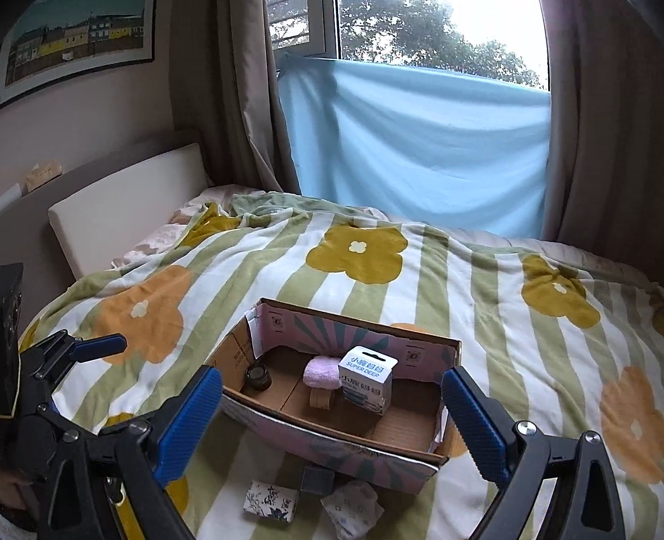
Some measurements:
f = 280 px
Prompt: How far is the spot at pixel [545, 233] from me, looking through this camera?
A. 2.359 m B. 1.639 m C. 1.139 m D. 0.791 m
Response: D. 0.791 m

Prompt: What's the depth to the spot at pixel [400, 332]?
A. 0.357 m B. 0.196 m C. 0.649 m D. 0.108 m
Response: A. 0.357 m

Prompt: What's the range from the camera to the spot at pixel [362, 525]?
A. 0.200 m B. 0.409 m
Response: A. 0.200 m

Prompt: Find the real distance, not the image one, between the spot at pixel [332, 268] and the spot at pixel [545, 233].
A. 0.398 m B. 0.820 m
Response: B. 0.820 m

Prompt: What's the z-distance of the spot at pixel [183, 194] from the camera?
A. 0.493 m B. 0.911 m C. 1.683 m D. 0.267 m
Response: B. 0.911 m

